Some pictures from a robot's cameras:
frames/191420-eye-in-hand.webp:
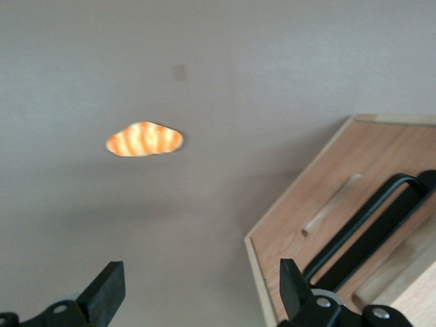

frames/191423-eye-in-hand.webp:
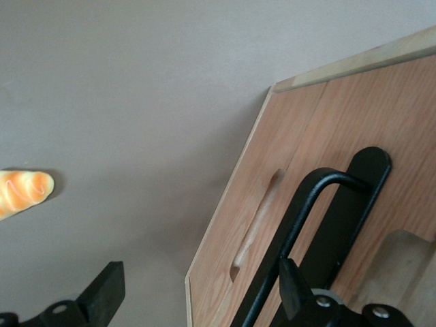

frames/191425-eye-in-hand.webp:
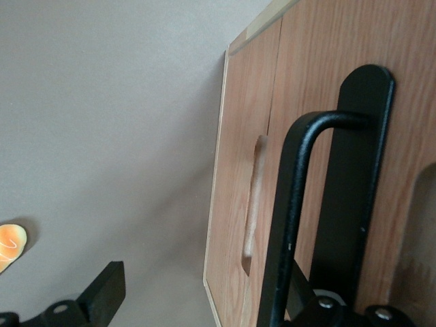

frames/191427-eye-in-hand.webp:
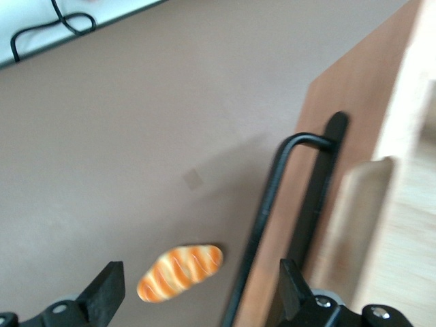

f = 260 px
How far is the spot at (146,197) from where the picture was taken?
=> ~0.403 metres
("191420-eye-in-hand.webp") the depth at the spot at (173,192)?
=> ~0.517 metres
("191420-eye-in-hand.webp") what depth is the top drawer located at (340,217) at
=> ~0.340 metres
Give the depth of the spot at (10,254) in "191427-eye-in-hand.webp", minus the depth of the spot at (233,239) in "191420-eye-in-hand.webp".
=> -0.160 metres
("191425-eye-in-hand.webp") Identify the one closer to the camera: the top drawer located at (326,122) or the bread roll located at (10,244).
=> the top drawer
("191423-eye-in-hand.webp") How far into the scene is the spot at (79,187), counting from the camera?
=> ~0.360 metres
